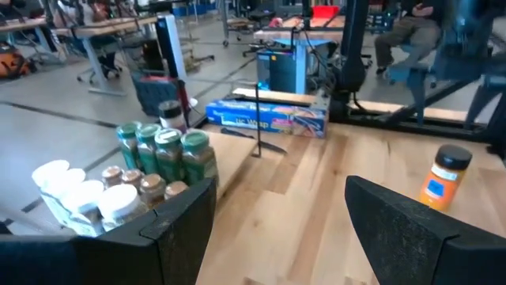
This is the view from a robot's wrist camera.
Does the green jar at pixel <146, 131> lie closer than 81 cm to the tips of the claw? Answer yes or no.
yes

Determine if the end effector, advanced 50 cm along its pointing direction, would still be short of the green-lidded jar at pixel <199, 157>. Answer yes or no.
no

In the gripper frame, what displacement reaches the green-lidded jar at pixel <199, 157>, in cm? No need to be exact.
left 10 / down 10 / forward 28

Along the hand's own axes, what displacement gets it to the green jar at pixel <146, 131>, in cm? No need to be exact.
left 20 / down 7 / forward 32

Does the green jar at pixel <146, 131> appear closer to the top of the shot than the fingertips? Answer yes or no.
yes

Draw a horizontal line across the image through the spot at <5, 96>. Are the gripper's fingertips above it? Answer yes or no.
no

